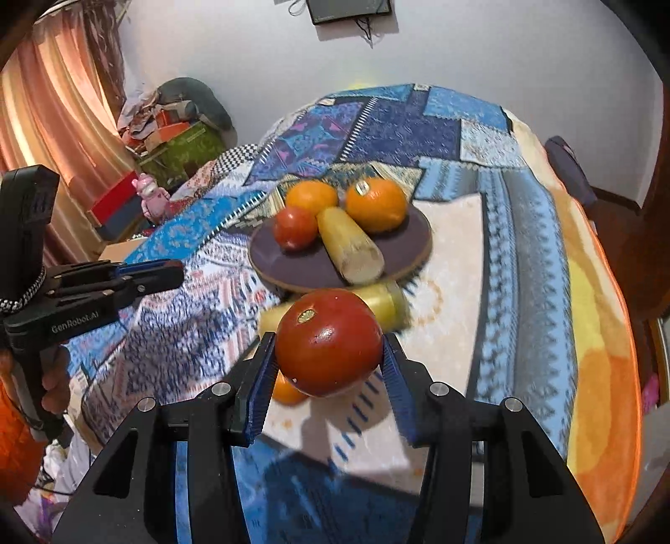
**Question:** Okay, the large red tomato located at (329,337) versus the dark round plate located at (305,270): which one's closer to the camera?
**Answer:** The large red tomato.

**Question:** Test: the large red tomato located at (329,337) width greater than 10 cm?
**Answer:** Nope.

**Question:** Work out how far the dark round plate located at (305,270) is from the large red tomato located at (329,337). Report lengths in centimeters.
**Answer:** About 15.6 cm apart.

